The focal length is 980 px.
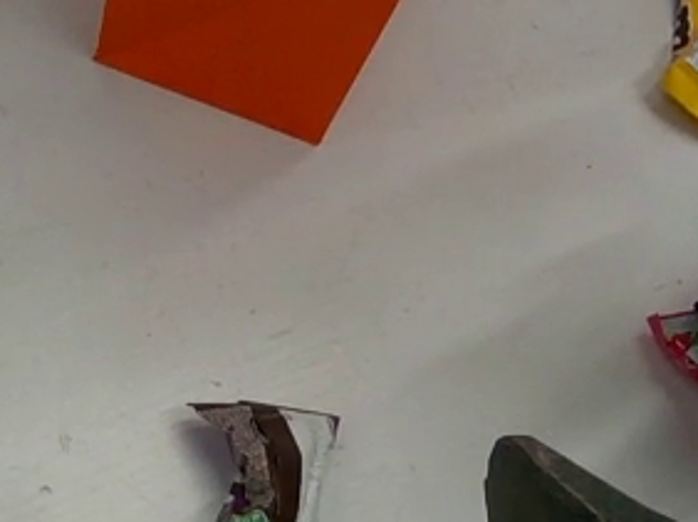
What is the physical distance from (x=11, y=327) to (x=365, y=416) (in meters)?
0.15

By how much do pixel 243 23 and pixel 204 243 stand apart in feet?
0.31

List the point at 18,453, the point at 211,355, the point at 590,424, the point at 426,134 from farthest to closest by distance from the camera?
the point at 426,134
the point at 590,424
the point at 211,355
the point at 18,453

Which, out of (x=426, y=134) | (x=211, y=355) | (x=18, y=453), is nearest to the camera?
(x=18, y=453)

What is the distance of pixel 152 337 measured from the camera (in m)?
0.39

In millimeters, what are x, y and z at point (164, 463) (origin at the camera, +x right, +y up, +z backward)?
(-72, -80, -372)

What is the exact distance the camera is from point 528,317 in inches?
18.28

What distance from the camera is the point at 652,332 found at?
486mm

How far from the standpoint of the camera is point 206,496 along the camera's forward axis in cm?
37.2

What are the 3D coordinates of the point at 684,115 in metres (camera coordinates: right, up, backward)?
(0.183, 0.079, -0.562)

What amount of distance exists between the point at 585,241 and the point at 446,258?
3.11 inches

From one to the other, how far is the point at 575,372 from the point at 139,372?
0.665ft

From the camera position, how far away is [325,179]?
1.508 ft

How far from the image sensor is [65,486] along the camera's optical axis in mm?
355

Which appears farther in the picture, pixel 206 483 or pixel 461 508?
pixel 461 508

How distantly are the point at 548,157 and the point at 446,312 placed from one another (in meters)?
0.11

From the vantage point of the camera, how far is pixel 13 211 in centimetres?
39.7

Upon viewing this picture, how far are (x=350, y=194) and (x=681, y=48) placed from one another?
23.6 centimetres

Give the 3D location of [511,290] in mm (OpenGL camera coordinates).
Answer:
(75, -15, -468)

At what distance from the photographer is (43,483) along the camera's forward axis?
1.154 ft

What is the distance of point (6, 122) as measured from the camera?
16.32 inches

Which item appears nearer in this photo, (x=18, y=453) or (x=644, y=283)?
(x=18, y=453)
